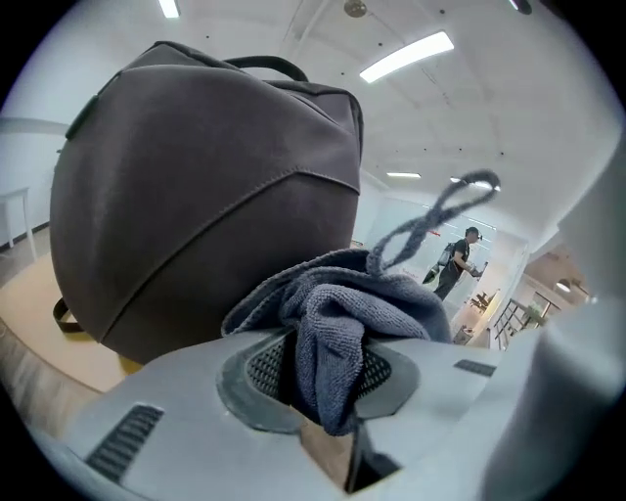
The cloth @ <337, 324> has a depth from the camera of 2.9in.
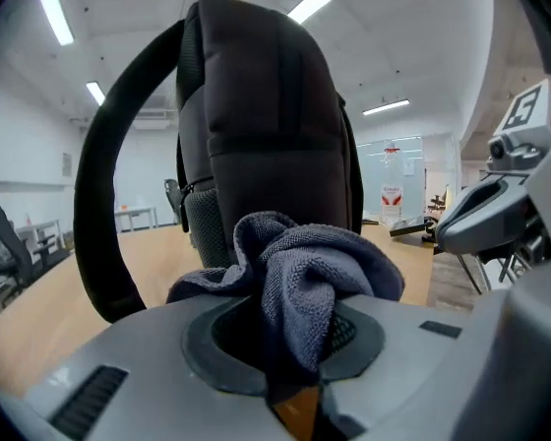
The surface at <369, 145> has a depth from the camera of 158.5in.
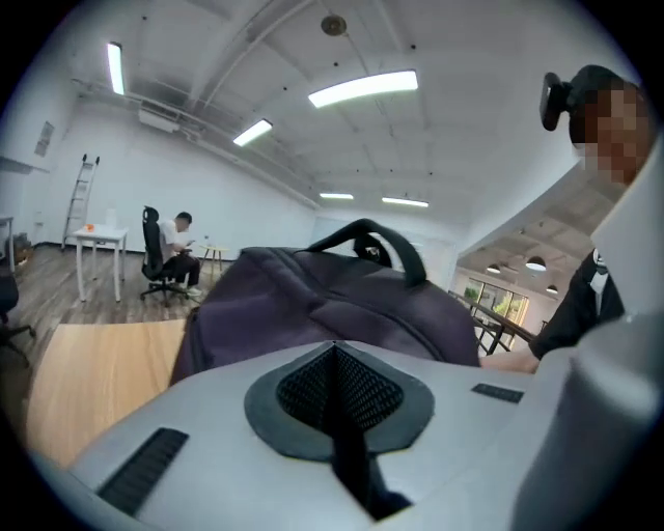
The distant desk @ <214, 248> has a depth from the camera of 88.6in.
